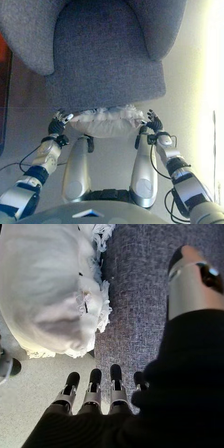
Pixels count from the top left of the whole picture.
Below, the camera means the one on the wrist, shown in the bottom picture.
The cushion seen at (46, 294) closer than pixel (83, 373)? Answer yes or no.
Yes.

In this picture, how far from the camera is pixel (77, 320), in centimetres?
The distance from the camera to pixel (77, 320) is 18.9 centimetres.

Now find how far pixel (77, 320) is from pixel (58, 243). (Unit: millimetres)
Taking depth into account, pixel (58, 243) and pixel (77, 320) are 111 millimetres apart.

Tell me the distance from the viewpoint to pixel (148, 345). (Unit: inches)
The camera is separated from pixel (148, 345) by 9.3 inches.

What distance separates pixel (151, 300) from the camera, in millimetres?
Looking through the camera, pixel (151, 300) is about 241 millimetres away.

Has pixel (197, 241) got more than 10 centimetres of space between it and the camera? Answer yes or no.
Yes.

